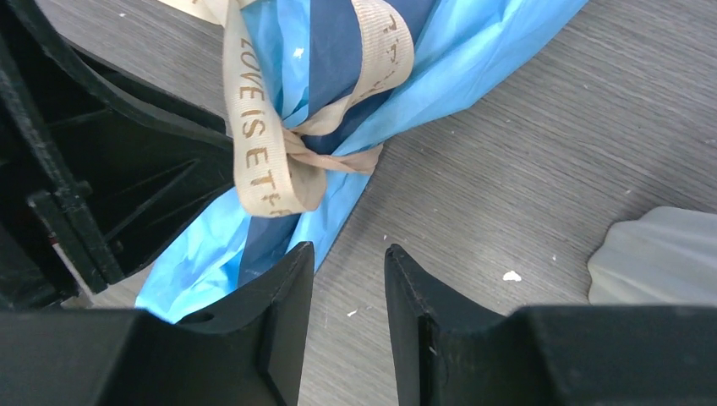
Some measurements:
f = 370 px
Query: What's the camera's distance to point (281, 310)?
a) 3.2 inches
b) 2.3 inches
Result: a
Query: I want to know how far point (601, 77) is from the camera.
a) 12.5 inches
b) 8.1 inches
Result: b
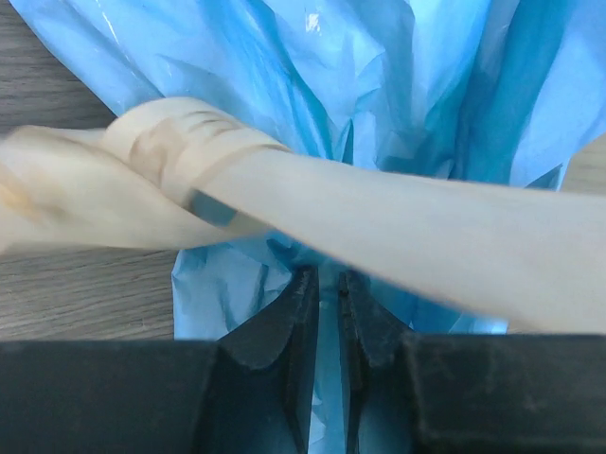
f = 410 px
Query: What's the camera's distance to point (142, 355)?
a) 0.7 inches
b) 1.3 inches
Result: b
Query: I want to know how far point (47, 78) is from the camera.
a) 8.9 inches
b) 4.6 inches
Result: b
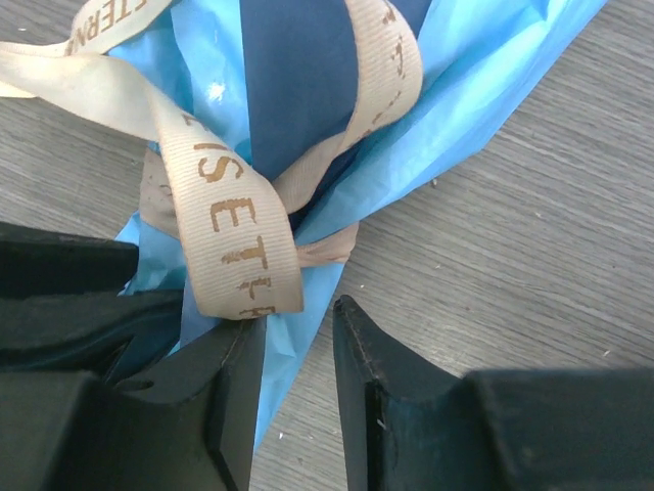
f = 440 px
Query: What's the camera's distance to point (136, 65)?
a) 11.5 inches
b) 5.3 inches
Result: b
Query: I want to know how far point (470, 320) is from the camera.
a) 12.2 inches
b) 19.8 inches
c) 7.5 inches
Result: c
